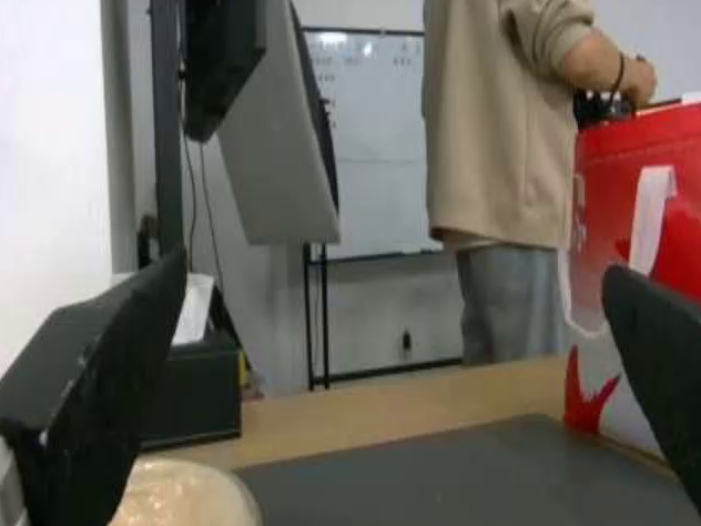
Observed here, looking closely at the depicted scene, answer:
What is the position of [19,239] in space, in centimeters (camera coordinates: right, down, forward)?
(-47.0, -2.5, 76.2)

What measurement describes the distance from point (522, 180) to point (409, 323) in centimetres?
215.6

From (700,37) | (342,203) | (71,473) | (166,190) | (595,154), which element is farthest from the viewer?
(700,37)

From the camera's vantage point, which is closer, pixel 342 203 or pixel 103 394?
pixel 103 394

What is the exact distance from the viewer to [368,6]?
128.29 inches

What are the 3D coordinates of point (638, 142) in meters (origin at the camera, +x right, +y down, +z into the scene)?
(0.276, -0.086, 0.517)

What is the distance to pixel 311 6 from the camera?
10.376ft

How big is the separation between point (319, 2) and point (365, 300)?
1340 mm

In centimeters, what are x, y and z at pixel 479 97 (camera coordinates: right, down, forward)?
(30.8, -29.5, 128.9)

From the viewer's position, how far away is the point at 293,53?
174.5 centimetres

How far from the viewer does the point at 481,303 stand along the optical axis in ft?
4.292

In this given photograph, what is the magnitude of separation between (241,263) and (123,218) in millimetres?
2248

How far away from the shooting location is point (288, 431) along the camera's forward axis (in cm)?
73.0

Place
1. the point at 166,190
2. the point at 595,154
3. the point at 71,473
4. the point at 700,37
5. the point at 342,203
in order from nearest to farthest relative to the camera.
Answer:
the point at 71,473
the point at 595,154
the point at 166,190
the point at 342,203
the point at 700,37

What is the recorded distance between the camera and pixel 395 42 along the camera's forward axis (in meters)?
3.133

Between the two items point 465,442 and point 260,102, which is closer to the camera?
point 465,442

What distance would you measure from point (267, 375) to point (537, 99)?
2256 millimetres

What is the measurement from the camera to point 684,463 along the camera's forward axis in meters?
0.099

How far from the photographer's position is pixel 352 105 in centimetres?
307.7

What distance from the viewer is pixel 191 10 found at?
98.4 cm

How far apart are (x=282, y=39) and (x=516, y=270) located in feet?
3.107

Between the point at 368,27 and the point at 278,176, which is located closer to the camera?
the point at 278,176

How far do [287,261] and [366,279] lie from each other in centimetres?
47.9
